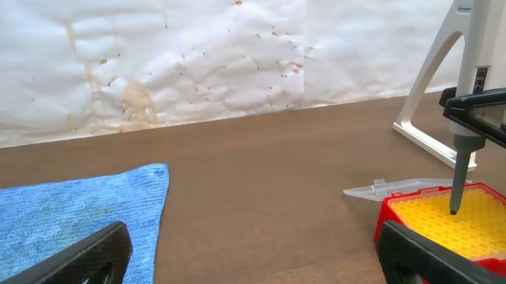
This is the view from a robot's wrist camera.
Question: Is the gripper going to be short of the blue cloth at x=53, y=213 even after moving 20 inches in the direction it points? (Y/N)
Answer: N.

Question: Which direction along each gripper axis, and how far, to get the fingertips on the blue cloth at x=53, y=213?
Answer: Left by 286 millimetres, down by 174 millimetres and forward by 186 millimetres.

